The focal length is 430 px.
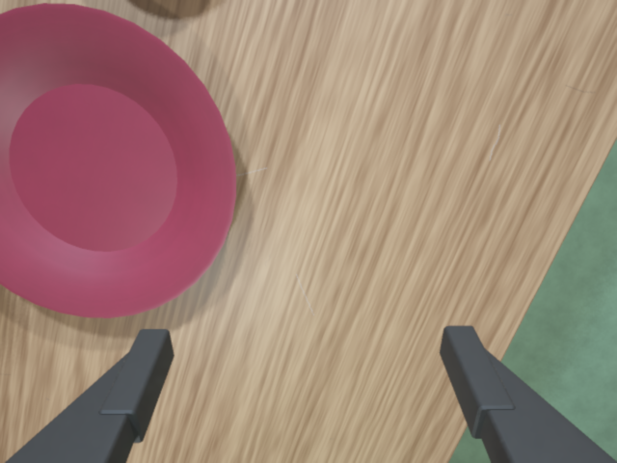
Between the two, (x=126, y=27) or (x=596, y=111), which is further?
(x=596, y=111)

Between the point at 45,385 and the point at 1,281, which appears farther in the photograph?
the point at 45,385

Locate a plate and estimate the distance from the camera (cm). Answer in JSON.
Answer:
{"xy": [105, 164], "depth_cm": 26.9}

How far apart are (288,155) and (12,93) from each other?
165mm

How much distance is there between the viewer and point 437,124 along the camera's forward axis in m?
0.26

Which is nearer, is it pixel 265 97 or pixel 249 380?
pixel 265 97

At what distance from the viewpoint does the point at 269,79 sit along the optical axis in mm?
257

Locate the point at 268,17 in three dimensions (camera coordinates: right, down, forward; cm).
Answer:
(-2.3, -12.2, 24.8)

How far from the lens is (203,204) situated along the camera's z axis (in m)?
0.27

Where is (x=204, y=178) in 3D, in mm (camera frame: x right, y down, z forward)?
(-62, -32, 262)

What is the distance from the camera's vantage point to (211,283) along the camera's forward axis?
0.29 meters

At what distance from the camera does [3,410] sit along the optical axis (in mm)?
326

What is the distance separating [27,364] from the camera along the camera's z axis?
31.4cm

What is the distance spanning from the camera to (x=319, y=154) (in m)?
0.27

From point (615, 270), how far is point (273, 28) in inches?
44.77

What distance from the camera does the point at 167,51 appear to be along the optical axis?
0.770 feet

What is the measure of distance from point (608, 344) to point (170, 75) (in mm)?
1276

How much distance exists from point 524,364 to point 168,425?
1070mm
